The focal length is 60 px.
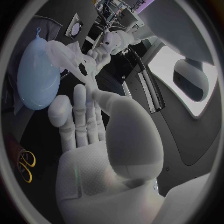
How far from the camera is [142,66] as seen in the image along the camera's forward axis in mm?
488

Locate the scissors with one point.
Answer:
(25, 162)

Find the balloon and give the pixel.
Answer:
(37, 75)
